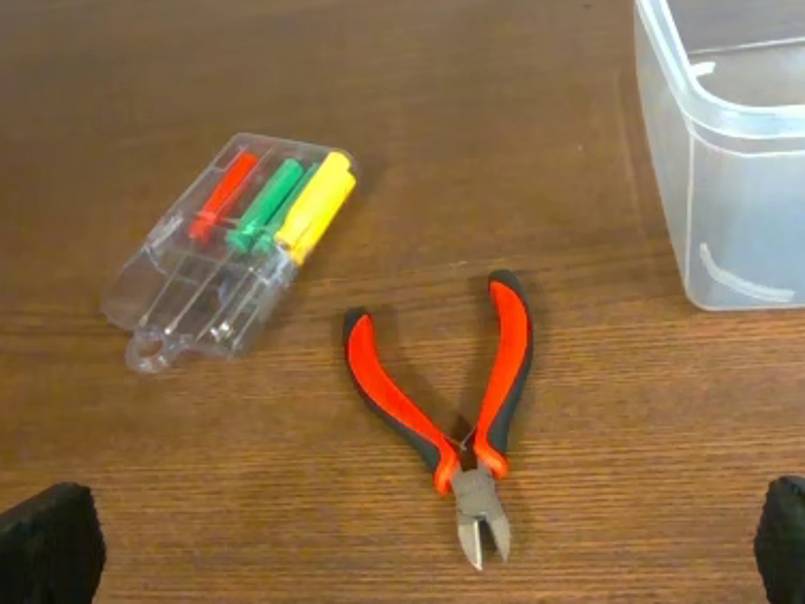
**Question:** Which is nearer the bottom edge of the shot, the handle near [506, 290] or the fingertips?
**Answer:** The fingertips

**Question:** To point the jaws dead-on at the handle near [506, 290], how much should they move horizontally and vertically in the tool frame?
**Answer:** 2.8 centimeters to the right / 5.0 centimeters down

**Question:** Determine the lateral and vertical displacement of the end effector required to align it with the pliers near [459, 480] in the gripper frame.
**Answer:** 0.9 centimeters to the right / 8.4 centimeters down

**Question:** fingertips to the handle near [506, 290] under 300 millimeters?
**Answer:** Yes

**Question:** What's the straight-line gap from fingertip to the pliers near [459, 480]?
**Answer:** About 13.0 centimeters

